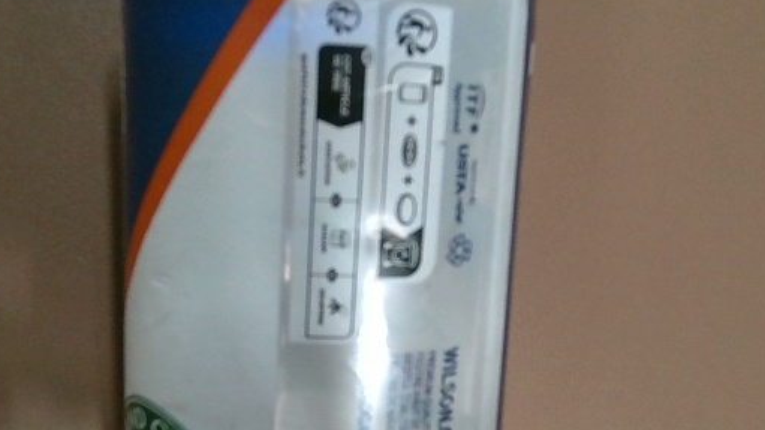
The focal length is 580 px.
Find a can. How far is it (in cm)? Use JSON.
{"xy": [328, 30], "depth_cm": 8.0}
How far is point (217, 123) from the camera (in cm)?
8.3
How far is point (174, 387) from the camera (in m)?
0.091
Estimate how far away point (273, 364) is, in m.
0.087
